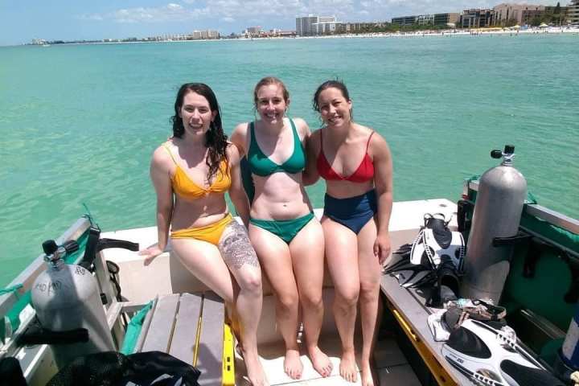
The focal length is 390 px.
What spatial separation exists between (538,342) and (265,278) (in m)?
1.58

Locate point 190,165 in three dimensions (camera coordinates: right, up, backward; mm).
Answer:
(-591, 165, -2309)

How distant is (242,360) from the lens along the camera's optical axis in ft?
8.00

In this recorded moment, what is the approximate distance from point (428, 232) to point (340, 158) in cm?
75

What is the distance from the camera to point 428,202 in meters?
3.16

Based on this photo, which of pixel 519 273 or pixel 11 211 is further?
pixel 11 211

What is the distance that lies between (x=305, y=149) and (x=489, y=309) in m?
1.40

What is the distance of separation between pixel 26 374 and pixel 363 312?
5.56 feet

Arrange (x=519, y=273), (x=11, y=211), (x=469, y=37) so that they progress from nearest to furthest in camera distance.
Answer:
1. (x=519, y=273)
2. (x=11, y=211)
3. (x=469, y=37)

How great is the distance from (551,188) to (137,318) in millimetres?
8072

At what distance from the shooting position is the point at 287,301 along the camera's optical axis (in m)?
2.19

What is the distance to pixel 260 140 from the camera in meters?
2.43

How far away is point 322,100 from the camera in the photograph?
229cm

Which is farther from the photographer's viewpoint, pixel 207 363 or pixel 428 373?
pixel 428 373

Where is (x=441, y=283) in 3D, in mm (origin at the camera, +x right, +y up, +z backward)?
(880, -525, -2252)

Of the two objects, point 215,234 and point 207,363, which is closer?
point 207,363

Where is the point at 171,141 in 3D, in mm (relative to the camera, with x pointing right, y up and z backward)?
(-718, 316, -2363)

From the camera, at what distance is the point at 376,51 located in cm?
4375

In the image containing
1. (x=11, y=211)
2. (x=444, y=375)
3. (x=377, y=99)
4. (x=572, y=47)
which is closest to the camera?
(x=444, y=375)

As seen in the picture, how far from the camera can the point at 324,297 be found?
2.60 metres

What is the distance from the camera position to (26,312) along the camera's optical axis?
1.70m

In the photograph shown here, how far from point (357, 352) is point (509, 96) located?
15675mm

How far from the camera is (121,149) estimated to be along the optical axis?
34.0 ft
